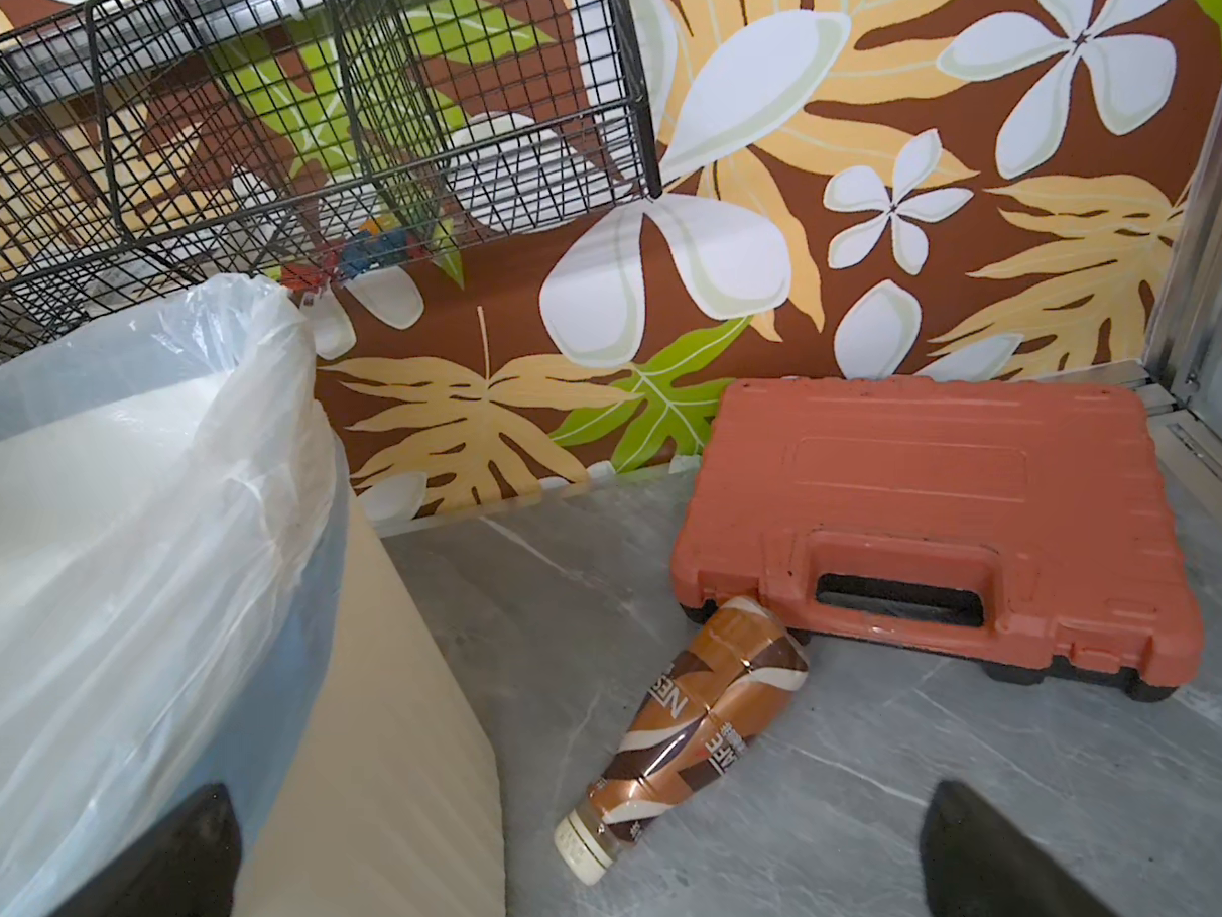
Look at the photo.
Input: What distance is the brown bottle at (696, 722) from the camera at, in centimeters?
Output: 35.8 centimeters
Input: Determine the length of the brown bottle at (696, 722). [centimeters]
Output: 16.5 centimeters
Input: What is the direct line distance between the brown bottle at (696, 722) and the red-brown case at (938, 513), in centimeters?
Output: 18.5 centimeters
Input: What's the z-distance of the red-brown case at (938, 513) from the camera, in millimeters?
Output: 402 millimeters
